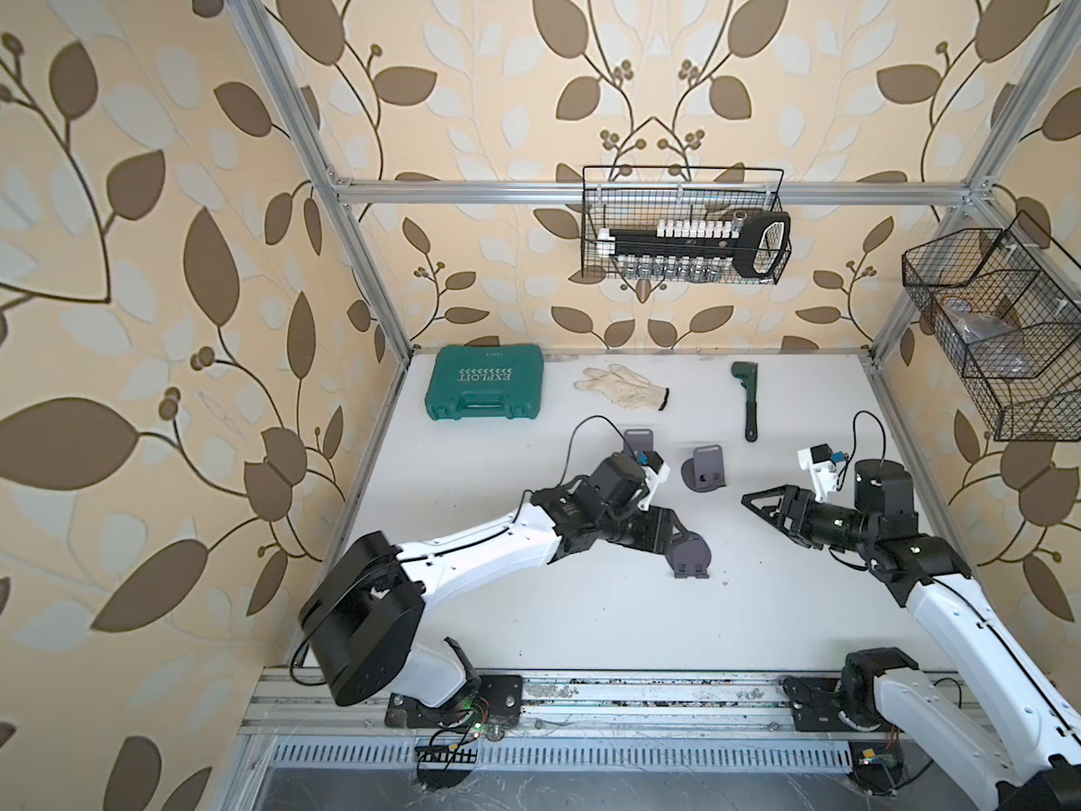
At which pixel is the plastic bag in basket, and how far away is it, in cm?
(994, 345), 71.0 cm
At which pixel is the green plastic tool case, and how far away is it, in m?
(466, 380), 1.113 m
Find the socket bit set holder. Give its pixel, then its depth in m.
(746, 244), 0.845 m
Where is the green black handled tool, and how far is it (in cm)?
(748, 374), 116.5 cm
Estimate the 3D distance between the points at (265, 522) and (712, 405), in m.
0.865
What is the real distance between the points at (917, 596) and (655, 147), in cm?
79.0
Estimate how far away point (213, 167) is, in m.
0.688
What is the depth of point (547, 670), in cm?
78.8
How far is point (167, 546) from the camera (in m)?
0.616
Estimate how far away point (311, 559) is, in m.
0.913
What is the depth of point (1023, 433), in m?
0.873
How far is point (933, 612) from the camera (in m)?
0.525
